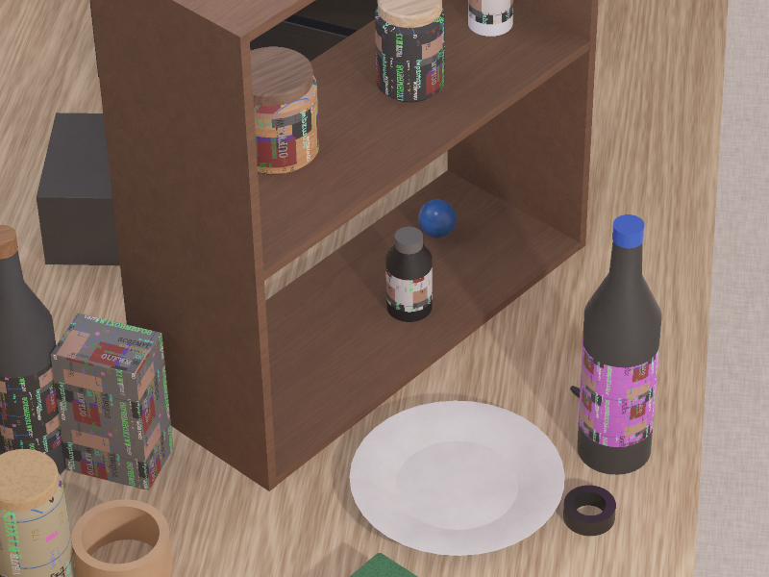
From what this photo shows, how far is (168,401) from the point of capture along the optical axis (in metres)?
2.58

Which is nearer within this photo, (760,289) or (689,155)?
(689,155)

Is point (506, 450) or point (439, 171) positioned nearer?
point (506, 450)

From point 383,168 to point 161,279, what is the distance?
0.24 m

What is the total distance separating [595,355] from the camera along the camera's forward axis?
96.51 inches

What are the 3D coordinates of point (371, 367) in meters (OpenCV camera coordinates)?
(-0.014, 0.084, 2.654)

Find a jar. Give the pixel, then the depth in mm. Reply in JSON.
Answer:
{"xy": [284, 110], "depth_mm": 2403}

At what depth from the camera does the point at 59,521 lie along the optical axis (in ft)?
7.77

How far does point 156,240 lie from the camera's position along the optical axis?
2.44 m

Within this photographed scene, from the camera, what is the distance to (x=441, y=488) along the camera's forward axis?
2.53 metres

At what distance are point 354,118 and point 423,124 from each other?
7.1 centimetres

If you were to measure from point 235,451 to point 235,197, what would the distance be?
349 mm

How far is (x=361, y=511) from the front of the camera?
8.168ft

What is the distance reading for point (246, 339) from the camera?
2413 mm

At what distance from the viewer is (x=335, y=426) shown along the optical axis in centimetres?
258.8

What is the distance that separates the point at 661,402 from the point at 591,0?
16.77 inches

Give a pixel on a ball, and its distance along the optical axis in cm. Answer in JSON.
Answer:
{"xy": [437, 218], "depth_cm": 278.1}

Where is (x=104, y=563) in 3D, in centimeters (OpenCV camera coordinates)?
(-26.9, 26.4, 240.1)

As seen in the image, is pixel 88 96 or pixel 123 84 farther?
pixel 88 96
